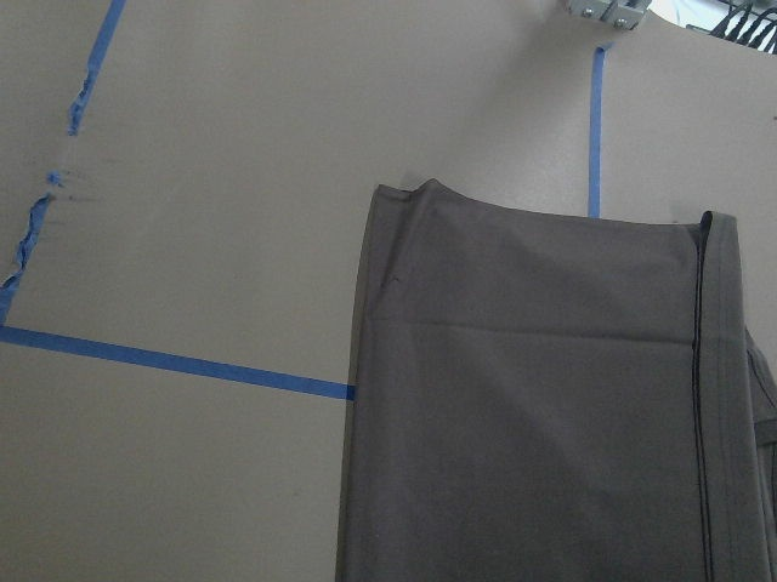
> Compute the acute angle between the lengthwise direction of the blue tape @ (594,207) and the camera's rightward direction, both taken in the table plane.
80 degrees
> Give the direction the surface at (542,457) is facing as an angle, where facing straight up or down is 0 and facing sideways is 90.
1 degree
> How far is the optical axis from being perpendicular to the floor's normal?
69 degrees
